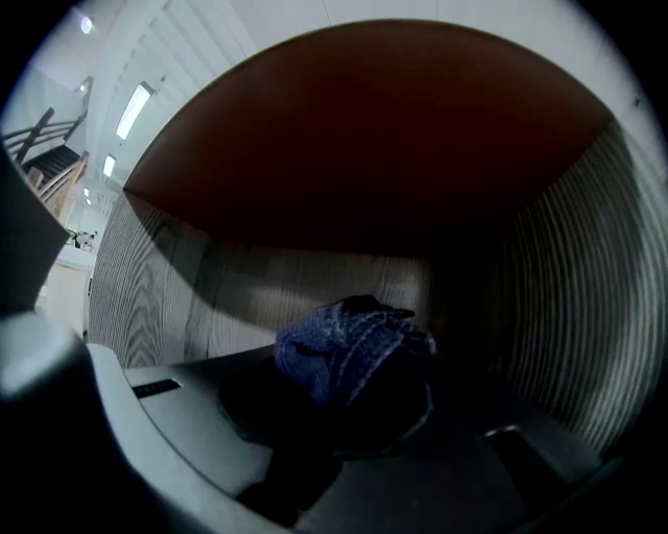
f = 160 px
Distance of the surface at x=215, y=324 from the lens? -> About 15.9 cm
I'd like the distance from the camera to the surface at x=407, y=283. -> About 12.4 cm
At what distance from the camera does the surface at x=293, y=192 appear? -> About 7.1 cm
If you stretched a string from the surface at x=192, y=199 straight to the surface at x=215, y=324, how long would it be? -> About 14.8 cm
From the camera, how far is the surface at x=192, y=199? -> About 8.2 cm
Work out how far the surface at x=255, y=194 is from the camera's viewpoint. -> About 7.5 cm
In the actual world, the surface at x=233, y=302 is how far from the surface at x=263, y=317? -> About 4.6 cm
